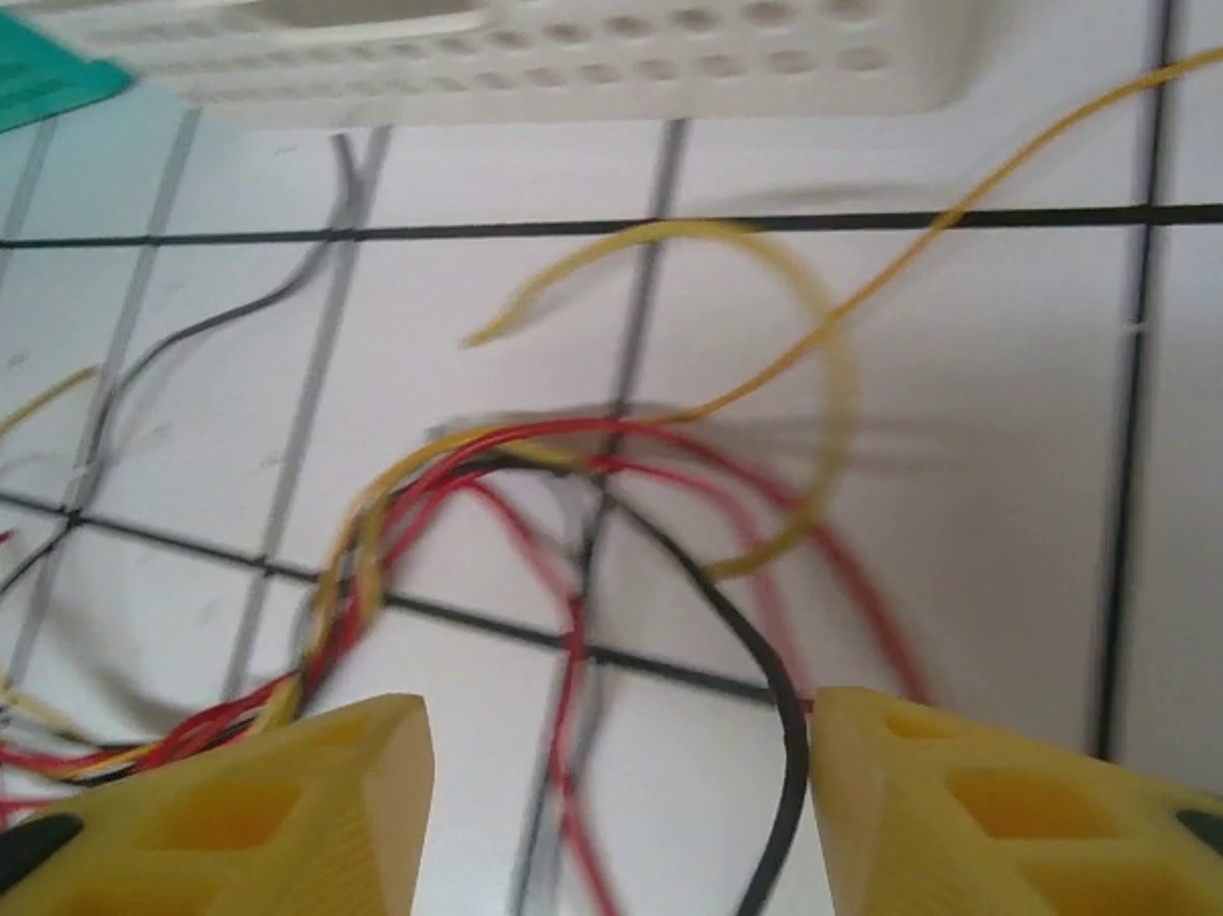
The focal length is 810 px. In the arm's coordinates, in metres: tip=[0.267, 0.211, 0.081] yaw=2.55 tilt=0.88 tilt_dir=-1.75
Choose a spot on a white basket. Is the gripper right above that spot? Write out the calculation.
White basket: pixel (315, 33)
Where the gripper would land: (782, 719)
Offset right in the image ≈ -0.083 m
Offset up in the image ≈ 0.155 m
Image right, in the arm's axes = (cos(yaw), sin(yaw)) = (cos(2.55), sin(2.55)) = (-0.830, 0.558)
Image up, in the arm's axes = (-sin(yaw), cos(yaw)) = (-0.558, -0.830)
Move = offset right · image right + offset up · image up = -0.083 · (-0.830, 0.558) + 0.155 · (-0.558, -0.830) = (-0.018, -0.175) m
New position = tip + move = (0.267, 0.211) + (-0.018, -0.175) = (0.249, 0.036) m
Distance to move = √((-0.018)² + (-0.175)²) = 0.176 m
Lined up (within 0.02 m)? 0.176 ≥ 0.02, so no
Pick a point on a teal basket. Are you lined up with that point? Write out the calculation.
Teal basket: pixel (15, 78)
Where the gripper would land: (782, 719)
Offset right in the image ≈ -0.258 m
Offset up in the image ≈ 0.228 m
Image right, in the arm's axes = (cos(yaw), sin(yaw)) = (cos(2.55), sin(2.55)) = (-0.830, 0.558)
Image up, in the arm's axes = (-sin(yaw), cos(yaw)) = (-0.558, -0.830)
Move = offset right · image right + offset up · image up = -0.258 · (-0.830, 0.558) + 0.228 · (-0.558, -0.830) = (0.087, -0.333) m
New position = tip + move = (0.267, 0.211) + (0.087, -0.333) = (0.354, -0.122) m
Distance to move = √(0.087² + (-0.333)²) = 0.344 m
Lined up (within 0.02 m)? 0.344 ≥ 0.02, so no
